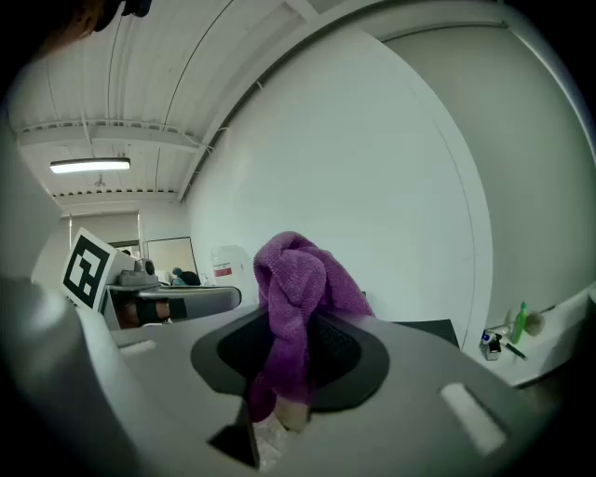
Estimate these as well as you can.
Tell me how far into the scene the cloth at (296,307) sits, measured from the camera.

9.1 centimeters

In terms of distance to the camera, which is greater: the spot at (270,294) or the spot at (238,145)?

The spot at (238,145)

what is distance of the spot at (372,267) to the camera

63.2 centimeters

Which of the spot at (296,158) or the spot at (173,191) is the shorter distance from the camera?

The spot at (296,158)

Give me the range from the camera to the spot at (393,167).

51.7 centimeters

